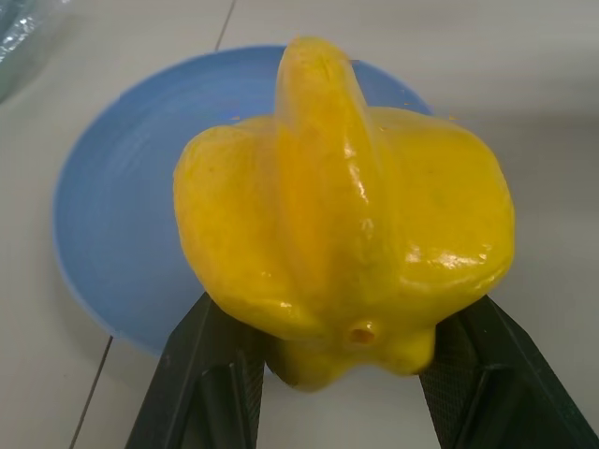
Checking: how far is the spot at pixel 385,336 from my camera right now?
It's roughly 6.1 cm from the lens.
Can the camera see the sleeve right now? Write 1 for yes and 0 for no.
0
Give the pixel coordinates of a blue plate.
122,214
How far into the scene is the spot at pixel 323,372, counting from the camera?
7.0 cm.
